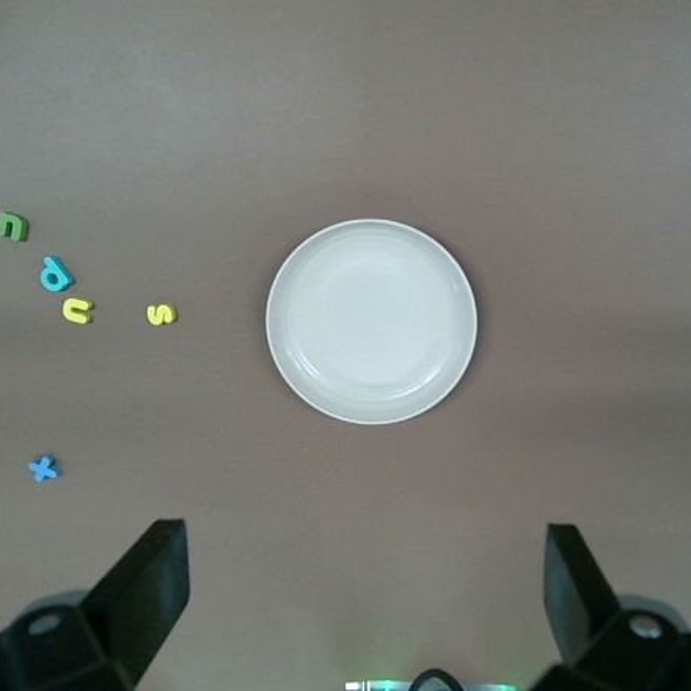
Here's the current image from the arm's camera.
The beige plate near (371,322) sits 43.4 cm from the gripper's fingertips.
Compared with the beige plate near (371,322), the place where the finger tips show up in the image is lower.
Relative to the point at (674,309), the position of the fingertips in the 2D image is lower.
